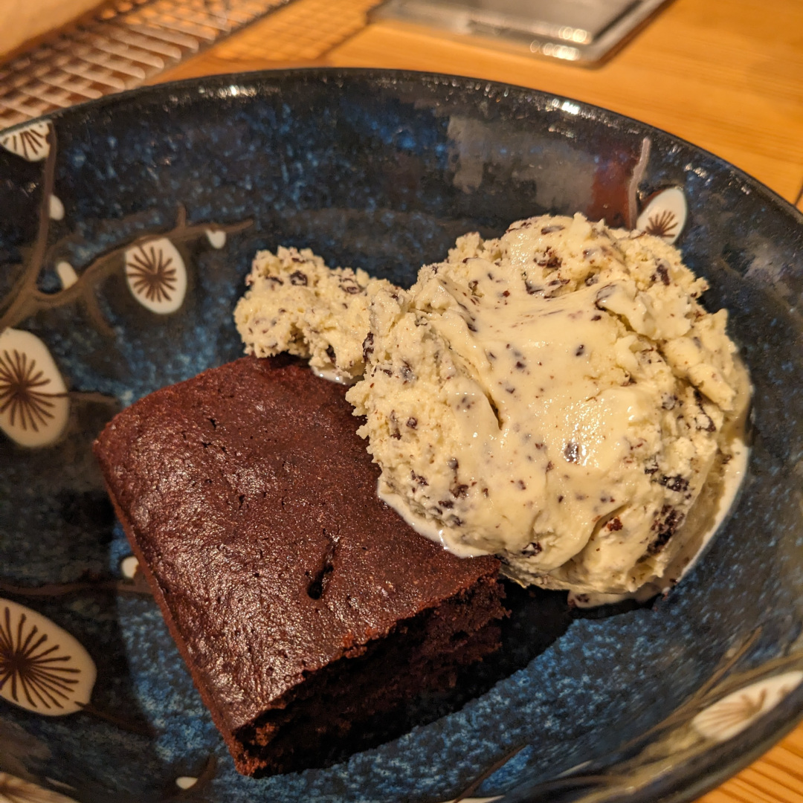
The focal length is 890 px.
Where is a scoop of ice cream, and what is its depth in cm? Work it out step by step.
Position in the image: (550, 401)
Edge pixels: (367, 343), (726, 455)
Apparent size = √((726 - 367)² + (455 - 343)²) = 376 px
True size ≈ 6.3 cm
Distance from the camera = focal length × true size / apparent size = 890 × 6.3 / 376 = 14.9 cm
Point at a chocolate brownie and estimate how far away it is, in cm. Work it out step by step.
Position in the image: (288, 560)
Edge pixels: (162, 389), (393, 708)
Apparent size = √((393 - 162)² + (708 - 389)²) = 394 px
True size ≈ 6.8 cm
Distance from the camera = focal length × true size / apparent size = 890 × 6.8 / 394 = 15.4 cm
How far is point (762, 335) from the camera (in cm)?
15.7
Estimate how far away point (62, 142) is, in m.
0.175
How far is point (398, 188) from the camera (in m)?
0.191
